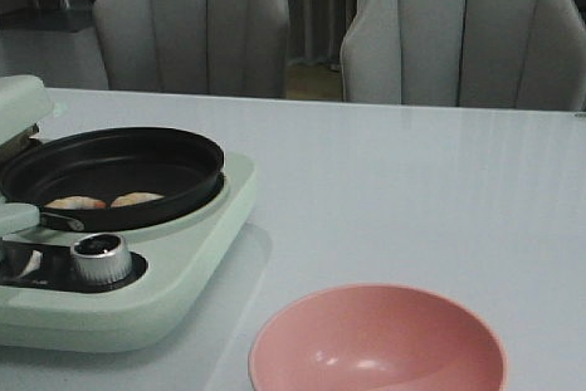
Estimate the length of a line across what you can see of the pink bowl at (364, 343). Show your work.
Real span ≈ 13.6 cm
Edges: (250, 352), (504, 361)
Apparent span = √((504 - 250)² + (361 - 352)²) = 254 px
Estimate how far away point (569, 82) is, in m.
1.16
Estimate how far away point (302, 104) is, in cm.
89.4
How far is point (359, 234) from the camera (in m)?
0.57
